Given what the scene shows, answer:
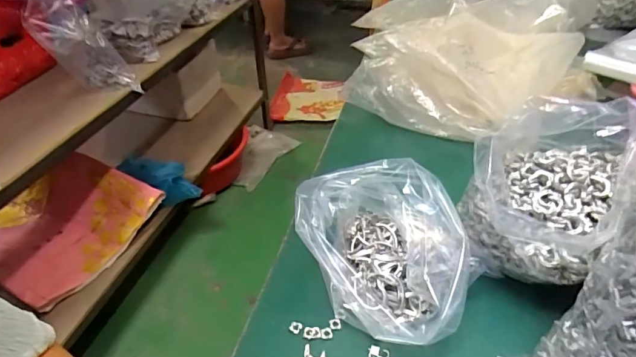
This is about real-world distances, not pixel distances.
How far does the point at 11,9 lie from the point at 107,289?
696mm

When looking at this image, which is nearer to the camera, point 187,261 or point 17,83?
point 17,83

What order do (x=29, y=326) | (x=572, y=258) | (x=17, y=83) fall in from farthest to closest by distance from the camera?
(x=17, y=83) > (x=572, y=258) > (x=29, y=326)

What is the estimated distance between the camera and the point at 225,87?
1.63 m

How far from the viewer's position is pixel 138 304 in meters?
1.20

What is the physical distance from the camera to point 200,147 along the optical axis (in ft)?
4.61

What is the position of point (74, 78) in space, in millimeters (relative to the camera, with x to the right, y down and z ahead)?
(-535, -218, 914)

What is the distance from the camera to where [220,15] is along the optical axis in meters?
1.25

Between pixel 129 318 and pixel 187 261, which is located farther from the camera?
pixel 187 261

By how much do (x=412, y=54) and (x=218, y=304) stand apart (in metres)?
0.94

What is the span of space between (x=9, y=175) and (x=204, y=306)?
2.175ft

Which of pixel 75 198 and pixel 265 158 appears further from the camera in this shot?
pixel 265 158

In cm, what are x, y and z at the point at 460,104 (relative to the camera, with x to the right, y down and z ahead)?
(19.3, -10.0, 58.8)

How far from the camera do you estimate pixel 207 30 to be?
119.6cm

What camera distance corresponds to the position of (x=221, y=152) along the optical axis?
4.515ft

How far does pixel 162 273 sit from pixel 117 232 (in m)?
0.24

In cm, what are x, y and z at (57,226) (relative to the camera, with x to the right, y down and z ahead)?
(-70.1, 13.0, 109.4)

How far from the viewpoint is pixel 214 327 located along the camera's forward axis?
1.18 metres

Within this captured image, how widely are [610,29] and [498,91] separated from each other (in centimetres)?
44.4

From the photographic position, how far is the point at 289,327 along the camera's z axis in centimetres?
35.8

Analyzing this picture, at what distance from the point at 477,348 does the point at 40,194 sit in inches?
47.33

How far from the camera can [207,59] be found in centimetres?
155.0

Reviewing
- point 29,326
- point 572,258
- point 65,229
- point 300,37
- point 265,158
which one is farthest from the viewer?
point 300,37
